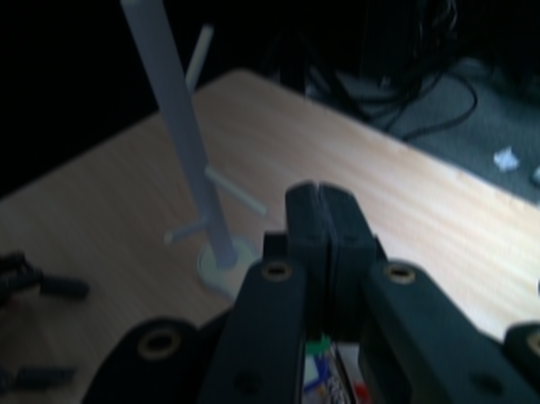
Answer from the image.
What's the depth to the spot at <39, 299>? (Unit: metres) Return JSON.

{"result_m": 0.372}

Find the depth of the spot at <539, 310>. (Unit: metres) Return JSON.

{"result_m": 0.302}

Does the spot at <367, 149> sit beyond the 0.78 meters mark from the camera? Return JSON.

{"result": false}

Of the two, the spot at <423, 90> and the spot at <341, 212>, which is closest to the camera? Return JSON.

{"result": "spot at <341, 212>"}

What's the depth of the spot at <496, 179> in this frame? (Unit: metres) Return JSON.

{"result_m": 1.234}

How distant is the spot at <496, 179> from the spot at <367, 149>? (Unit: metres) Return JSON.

{"result_m": 1.022}

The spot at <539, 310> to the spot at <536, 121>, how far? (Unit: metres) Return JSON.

{"result_m": 1.416}

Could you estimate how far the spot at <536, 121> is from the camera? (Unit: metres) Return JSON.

{"result_m": 1.386}

